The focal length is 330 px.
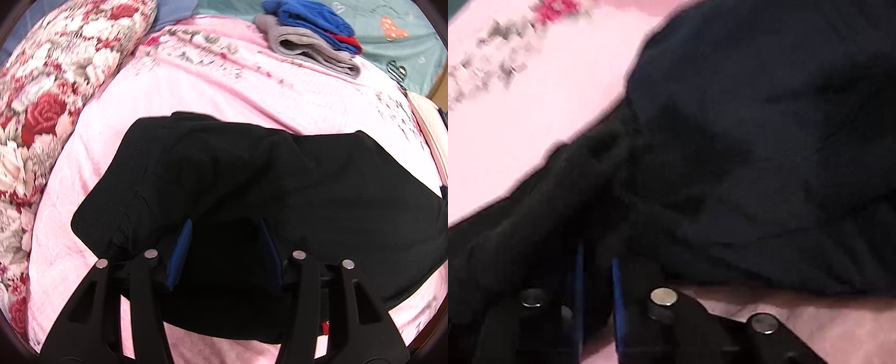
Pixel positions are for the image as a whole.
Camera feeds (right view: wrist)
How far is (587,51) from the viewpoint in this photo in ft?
0.950

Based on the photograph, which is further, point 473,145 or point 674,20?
point 473,145

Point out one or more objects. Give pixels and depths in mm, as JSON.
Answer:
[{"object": "pants", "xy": [843, 82], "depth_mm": 105}]

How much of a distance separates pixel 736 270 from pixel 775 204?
30mm

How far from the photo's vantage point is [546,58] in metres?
0.313

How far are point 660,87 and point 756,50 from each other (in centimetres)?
6.0

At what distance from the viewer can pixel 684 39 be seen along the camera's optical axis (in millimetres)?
168

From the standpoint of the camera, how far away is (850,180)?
0.102 meters

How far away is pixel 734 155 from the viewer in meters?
0.136

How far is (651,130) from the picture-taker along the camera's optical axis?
167 mm

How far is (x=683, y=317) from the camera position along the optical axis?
7.9cm

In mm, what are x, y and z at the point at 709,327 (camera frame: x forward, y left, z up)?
(76, -11, -36)

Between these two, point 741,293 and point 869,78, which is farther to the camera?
point 741,293

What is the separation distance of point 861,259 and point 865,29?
79 mm

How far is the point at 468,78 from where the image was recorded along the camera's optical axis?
380 mm

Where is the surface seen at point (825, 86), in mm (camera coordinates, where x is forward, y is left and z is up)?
(111, -60, 33)

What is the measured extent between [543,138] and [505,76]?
0.148 m

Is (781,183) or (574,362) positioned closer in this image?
(574,362)
